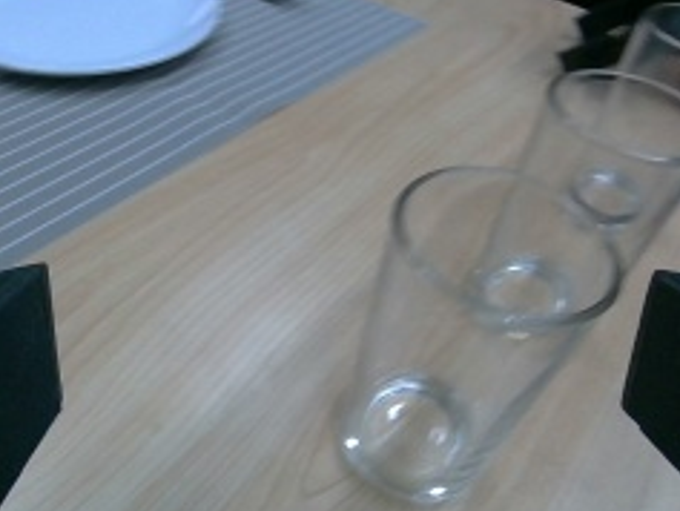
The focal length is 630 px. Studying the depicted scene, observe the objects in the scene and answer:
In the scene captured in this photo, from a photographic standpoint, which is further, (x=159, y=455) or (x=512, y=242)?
(x=159, y=455)

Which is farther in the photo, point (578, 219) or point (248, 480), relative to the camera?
point (248, 480)

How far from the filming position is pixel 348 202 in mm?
353

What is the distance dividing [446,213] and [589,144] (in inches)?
2.42

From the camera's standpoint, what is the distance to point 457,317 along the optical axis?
16.5cm

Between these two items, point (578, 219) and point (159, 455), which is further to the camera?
point (159, 455)

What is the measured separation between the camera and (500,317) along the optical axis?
0.523ft

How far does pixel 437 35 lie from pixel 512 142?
147 millimetres

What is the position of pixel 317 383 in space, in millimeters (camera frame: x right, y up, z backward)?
(-10, -54, -264)

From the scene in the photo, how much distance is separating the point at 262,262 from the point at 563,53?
1.021 ft

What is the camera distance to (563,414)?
27.3cm

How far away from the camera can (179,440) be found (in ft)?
0.77

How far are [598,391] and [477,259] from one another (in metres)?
0.11

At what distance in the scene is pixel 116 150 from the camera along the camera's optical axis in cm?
35.4

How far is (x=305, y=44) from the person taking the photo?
0.48 m

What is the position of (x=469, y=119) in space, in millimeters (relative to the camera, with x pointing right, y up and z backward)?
(86, 92, -434)

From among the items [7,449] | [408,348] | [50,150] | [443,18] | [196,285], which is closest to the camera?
[7,449]

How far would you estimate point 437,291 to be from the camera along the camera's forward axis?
6.45 inches

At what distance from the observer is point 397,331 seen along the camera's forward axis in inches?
7.23

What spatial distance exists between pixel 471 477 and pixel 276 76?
0.31m

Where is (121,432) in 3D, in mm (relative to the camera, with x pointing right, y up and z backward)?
(-85, -69, -234)

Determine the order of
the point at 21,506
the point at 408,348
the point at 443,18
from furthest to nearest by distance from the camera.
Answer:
the point at 443,18 → the point at 21,506 → the point at 408,348

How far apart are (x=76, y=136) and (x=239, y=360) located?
0.608 feet
